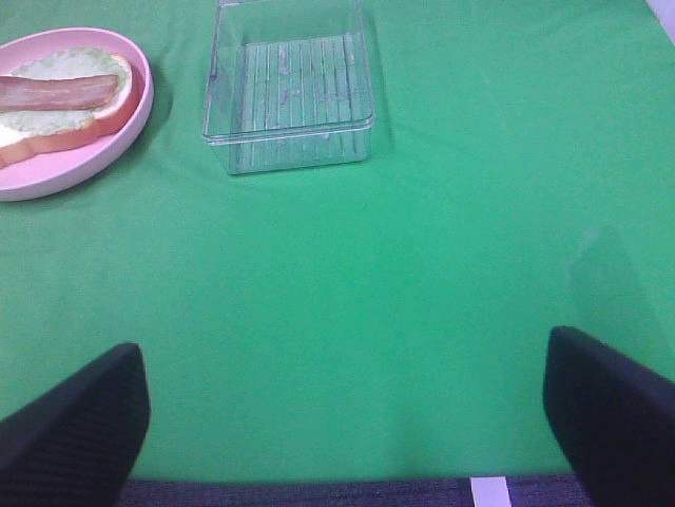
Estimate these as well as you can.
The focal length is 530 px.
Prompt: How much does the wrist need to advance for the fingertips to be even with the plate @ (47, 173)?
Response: Roughly 13.3 in

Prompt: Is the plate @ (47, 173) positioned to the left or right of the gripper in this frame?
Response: Left

